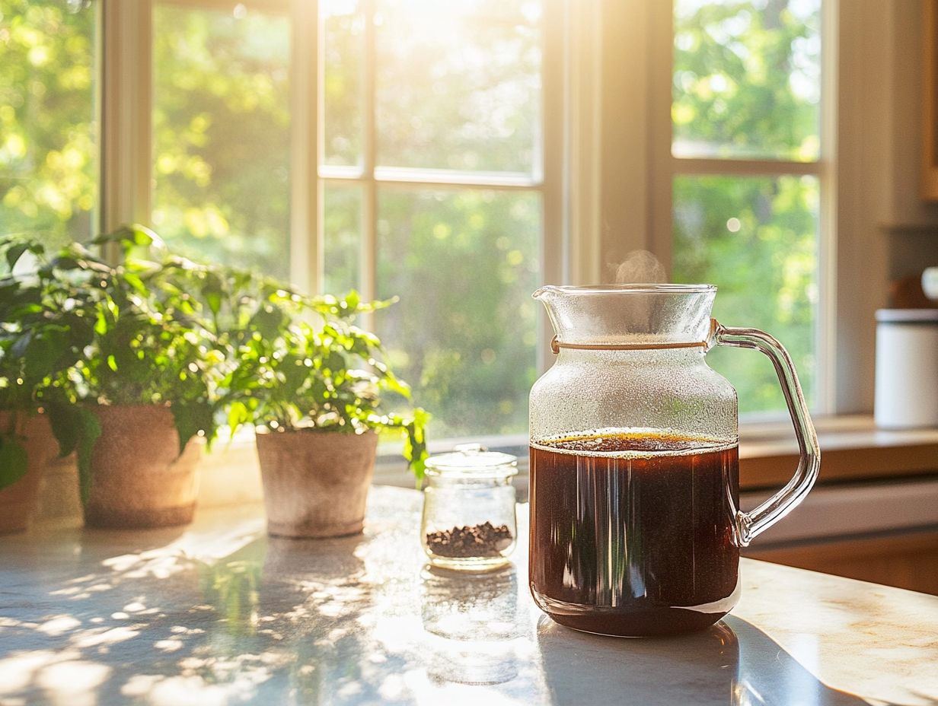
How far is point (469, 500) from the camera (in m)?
1.13
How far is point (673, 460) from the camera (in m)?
0.85
